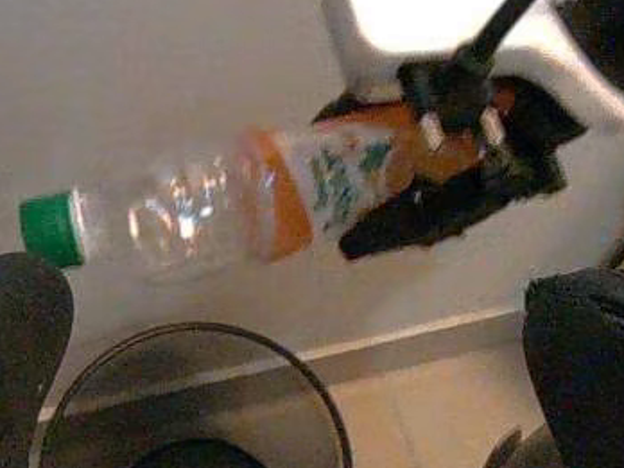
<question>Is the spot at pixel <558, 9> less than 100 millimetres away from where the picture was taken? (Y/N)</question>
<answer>N</answer>
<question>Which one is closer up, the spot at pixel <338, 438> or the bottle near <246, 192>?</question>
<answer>the bottle near <246, 192></answer>
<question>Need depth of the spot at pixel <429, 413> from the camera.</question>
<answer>955 millimetres</answer>
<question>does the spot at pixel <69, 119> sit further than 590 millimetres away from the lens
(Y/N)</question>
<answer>N</answer>
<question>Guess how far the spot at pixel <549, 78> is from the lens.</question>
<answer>206 millimetres</answer>
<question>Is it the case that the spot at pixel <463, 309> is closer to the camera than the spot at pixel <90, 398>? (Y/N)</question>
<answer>N</answer>
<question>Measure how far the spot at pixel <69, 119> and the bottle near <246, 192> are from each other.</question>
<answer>265 millimetres</answer>
